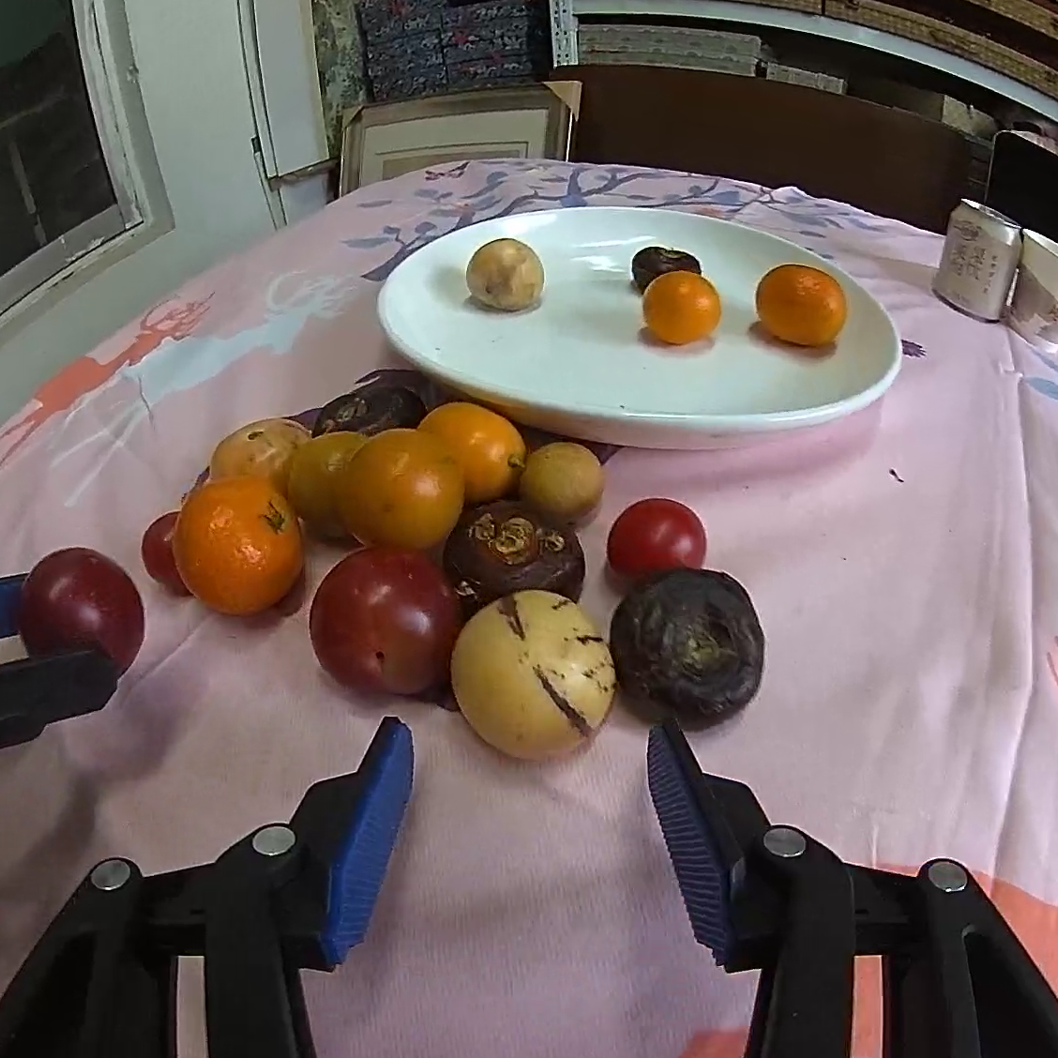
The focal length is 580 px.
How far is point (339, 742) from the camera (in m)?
0.148
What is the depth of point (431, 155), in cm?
108.8
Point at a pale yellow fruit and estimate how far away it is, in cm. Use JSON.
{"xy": [535, 673], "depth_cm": 12.6}
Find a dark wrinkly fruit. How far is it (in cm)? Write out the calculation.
Pixel: (687, 647)
Edges: (669, 570), (707, 725)
Apparent span = sqrt((707 - 669)**2 + (725 - 570)**2) = 160 px
Physical span ~ 4.1 cm
Depth = focal length * physical span / apparent span = 580 * 4.1 / 160 = 14.9 cm
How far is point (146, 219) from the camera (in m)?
0.915
